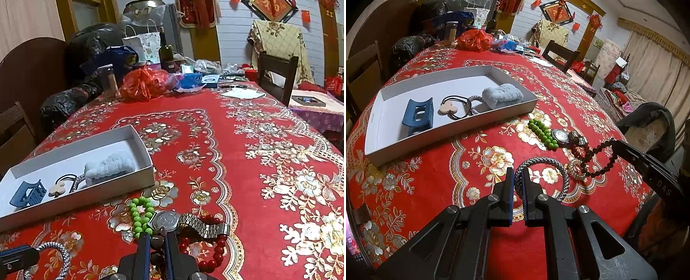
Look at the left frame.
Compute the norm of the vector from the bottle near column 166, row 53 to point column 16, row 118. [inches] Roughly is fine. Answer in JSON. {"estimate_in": 35}
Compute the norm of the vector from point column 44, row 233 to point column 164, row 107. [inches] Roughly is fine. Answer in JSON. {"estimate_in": 21}
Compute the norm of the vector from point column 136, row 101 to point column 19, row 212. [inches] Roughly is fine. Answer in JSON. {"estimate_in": 26}
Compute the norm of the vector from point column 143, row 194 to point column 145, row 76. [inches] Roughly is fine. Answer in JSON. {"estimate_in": 26}
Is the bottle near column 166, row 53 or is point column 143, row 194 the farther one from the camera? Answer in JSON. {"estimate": "bottle near column 166, row 53"}
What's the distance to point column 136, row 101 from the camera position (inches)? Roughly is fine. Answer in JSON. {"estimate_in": 33}
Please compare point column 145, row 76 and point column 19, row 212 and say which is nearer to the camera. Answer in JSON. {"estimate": "point column 19, row 212"}
